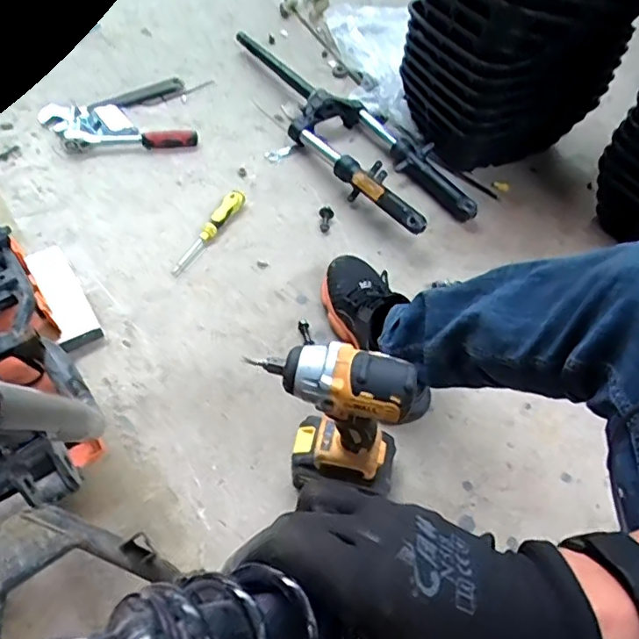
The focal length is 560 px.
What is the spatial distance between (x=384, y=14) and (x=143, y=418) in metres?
1.21

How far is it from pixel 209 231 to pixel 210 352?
234mm

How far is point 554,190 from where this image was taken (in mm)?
1102

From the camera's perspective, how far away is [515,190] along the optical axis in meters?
1.08

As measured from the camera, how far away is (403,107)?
3.766 feet

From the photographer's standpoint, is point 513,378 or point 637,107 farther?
point 637,107

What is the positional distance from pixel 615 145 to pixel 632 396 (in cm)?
69.3

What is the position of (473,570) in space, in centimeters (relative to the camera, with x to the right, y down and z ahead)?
(6.4, 10.4, 23.1)

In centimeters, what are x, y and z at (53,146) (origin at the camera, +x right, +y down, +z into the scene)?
(-50.2, -32.8, 105.7)

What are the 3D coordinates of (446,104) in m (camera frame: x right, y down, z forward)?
(0.230, -0.391, 1.016)

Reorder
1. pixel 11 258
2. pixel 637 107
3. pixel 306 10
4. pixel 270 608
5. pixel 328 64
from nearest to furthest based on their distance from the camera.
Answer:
pixel 270 608 → pixel 11 258 → pixel 637 107 → pixel 328 64 → pixel 306 10

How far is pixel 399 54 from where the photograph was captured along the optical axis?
3.913ft

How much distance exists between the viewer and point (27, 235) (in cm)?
94.8

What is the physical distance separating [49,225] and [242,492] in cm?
58.1

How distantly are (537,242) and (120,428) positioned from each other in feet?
2.52

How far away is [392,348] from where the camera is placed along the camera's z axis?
2.222 feet

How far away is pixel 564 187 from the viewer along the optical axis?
1.10 m

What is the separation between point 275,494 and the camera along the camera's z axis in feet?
2.32

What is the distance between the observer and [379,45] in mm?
1259

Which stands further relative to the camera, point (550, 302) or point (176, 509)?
point (176, 509)

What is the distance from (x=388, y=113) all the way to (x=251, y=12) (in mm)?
543

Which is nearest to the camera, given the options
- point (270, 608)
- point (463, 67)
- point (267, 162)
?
point (270, 608)

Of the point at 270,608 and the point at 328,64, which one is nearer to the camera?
the point at 270,608
